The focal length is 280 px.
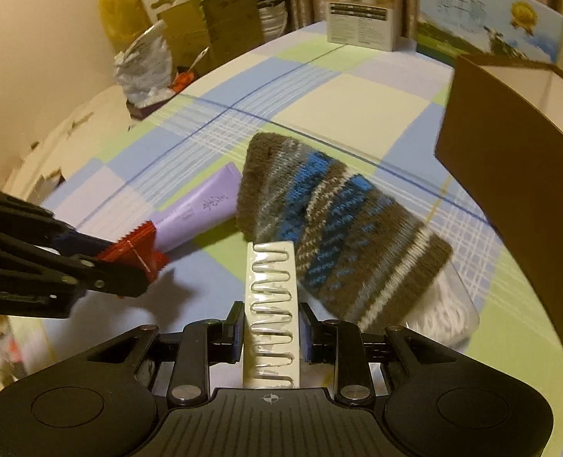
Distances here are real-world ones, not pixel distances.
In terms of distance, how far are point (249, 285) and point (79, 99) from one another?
1.727 m

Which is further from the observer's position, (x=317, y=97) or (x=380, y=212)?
(x=317, y=97)

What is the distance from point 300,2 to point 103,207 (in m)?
1.528

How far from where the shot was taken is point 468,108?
7.76 inches

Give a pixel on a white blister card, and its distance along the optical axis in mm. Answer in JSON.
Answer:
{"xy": [271, 304], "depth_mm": 126}

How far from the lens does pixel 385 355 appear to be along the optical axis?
82 mm

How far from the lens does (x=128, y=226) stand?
26.0 centimetres

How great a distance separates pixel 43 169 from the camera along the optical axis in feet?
2.989

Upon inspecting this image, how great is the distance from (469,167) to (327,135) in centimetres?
15.7

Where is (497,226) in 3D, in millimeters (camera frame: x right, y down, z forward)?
(198, -4, 211)

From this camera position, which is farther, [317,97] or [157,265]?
[317,97]

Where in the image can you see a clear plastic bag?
(448,313)

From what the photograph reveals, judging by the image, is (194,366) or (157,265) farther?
(157,265)

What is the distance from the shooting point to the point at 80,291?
0.352 feet

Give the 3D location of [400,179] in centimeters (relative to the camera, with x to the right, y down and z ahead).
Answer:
(11.5, -4.7, 26.1)

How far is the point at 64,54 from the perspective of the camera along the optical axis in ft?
3.280

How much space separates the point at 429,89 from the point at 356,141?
0.196m

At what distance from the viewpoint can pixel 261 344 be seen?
0.114m

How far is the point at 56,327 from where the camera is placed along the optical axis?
19.8 centimetres
